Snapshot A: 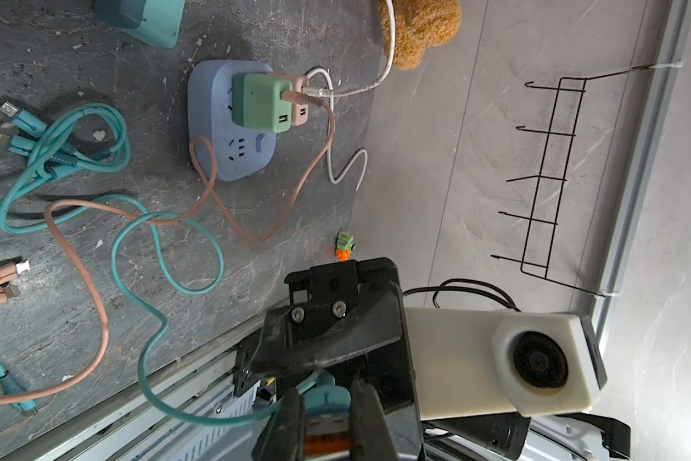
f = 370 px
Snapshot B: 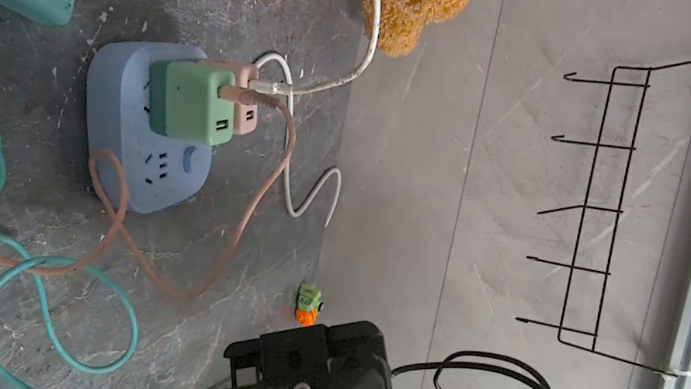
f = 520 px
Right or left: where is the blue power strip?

left

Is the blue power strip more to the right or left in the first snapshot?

left

